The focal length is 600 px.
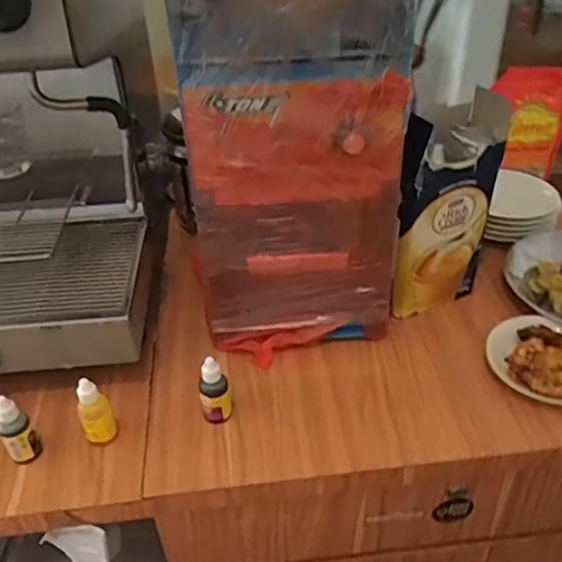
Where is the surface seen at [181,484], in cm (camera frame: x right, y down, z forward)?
(-9.4, 19.3, 56.5)

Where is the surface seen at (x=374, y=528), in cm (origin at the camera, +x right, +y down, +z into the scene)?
(10.3, 27.3, 65.4)

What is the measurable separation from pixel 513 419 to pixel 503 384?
42mm

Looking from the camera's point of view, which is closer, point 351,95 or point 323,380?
point 351,95

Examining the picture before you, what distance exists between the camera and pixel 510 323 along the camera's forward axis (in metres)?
0.690

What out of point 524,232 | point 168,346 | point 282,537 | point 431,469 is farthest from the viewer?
point 524,232

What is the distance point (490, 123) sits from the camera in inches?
29.06

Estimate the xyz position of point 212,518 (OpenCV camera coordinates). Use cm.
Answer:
(-6.9, 23.9, 60.0)

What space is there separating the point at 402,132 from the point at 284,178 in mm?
118

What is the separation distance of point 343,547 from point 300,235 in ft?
1.164

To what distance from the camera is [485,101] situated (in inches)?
27.22

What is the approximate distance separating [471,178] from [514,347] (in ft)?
0.652

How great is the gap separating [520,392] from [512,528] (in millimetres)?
188

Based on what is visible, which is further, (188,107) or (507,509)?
(507,509)

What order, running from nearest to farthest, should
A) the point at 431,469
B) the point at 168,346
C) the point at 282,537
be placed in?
the point at 431,469 < the point at 282,537 < the point at 168,346

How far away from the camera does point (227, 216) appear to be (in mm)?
603

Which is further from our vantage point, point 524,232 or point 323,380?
point 524,232

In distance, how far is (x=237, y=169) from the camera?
563 mm

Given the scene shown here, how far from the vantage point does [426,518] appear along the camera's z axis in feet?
2.133

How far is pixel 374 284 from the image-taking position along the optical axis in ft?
2.207

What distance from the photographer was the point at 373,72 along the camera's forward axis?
0.534 metres

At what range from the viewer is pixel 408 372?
671mm

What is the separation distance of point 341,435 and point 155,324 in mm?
285
